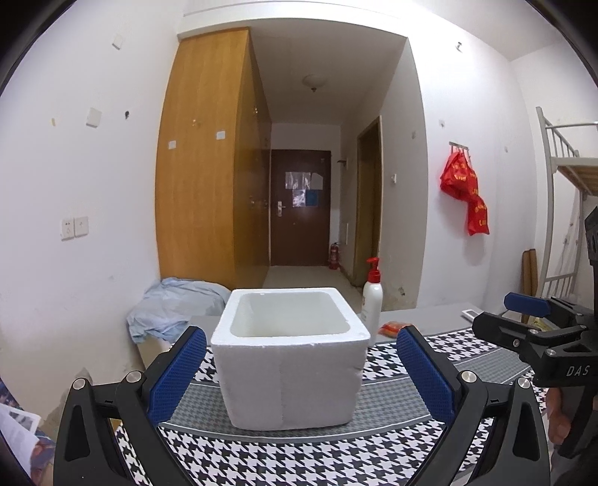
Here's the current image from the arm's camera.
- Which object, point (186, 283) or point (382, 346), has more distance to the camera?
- point (186, 283)
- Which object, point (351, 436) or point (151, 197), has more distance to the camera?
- point (151, 197)
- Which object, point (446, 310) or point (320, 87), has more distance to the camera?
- point (320, 87)
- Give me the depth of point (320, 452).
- about 22.6 centimeters
